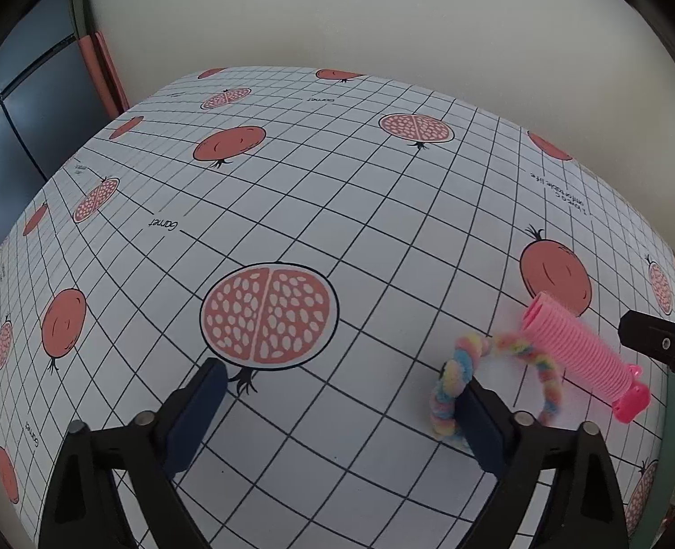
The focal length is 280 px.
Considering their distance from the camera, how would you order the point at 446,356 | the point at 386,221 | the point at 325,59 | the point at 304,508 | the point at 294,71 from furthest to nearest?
1. the point at 325,59
2. the point at 294,71
3. the point at 386,221
4. the point at 446,356
5. the point at 304,508

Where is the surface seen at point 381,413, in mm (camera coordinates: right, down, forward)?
(19, 60, 106)

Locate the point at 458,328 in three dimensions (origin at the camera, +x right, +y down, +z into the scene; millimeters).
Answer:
(60, 26, 125)

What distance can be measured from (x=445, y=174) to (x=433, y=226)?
0.06m

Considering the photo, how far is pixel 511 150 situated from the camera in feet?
0.70

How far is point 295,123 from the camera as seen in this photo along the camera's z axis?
0.23 meters

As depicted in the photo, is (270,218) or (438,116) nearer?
(270,218)

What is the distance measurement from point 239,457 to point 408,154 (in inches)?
9.00

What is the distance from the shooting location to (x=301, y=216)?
0.17m

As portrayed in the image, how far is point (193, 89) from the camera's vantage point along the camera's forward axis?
0.35 meters

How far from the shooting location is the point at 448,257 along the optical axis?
14.7 cm

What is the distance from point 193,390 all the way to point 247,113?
0.934ft

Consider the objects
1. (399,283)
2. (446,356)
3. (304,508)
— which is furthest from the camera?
(399,283)

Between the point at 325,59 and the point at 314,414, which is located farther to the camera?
the point at 325,59

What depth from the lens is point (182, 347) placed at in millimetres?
123

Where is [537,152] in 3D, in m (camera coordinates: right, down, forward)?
(0.216, -0.134, 0.216)

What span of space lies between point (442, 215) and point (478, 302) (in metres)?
0.06

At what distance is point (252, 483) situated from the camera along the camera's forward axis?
89 millimetres

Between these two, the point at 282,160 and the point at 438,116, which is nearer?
the point at 282,160

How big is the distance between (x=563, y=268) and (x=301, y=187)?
191 mm

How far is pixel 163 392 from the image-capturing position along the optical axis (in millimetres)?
110

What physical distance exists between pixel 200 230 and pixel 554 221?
0.860 ft

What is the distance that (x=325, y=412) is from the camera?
10.7 centimetres
